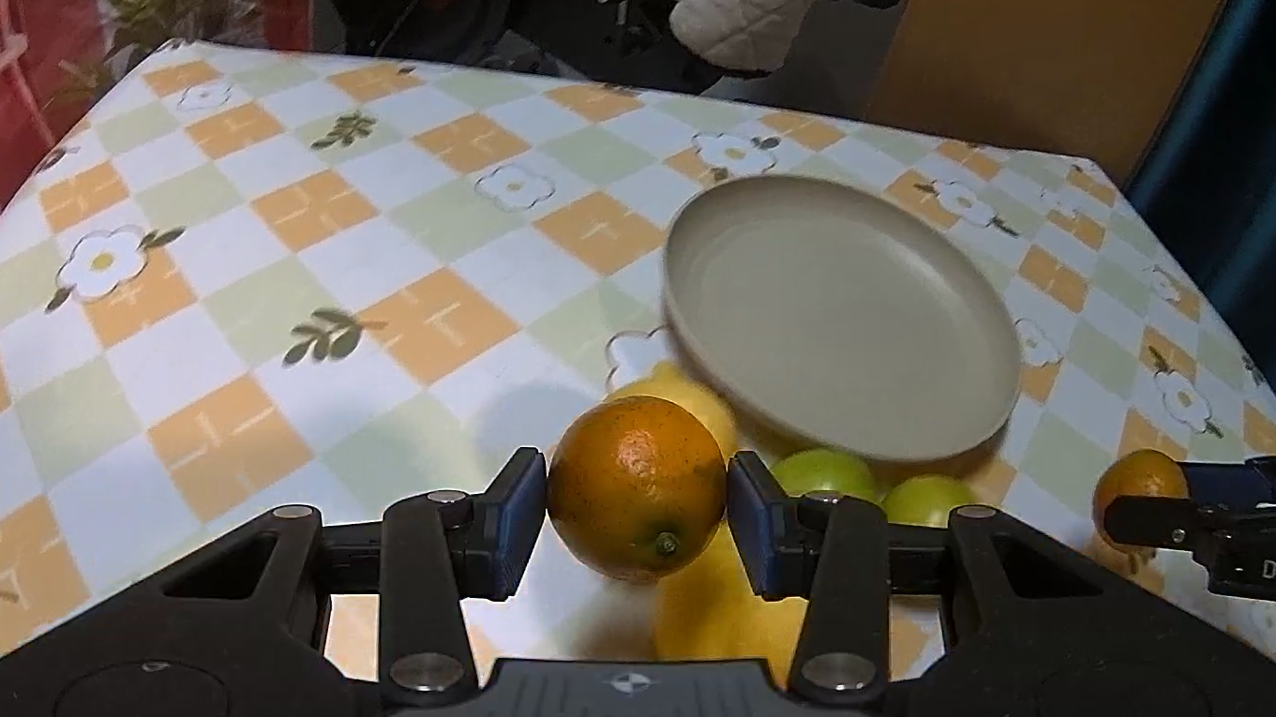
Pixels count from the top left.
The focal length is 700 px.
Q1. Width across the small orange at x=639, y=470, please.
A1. 3.9 centimeters

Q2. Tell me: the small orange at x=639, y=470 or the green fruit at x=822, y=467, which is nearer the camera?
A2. The small orange

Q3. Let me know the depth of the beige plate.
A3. 36.1 centimeters

